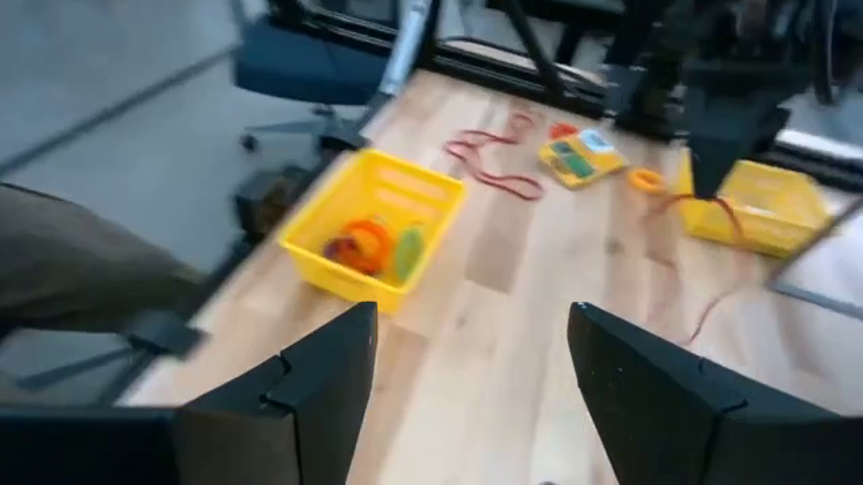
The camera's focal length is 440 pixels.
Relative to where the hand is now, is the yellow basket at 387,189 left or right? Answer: left
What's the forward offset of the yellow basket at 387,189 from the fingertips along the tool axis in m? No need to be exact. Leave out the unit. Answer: 0.35
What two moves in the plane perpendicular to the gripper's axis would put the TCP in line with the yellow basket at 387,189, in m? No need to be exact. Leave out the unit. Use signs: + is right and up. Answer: [-0.06, -0.05]
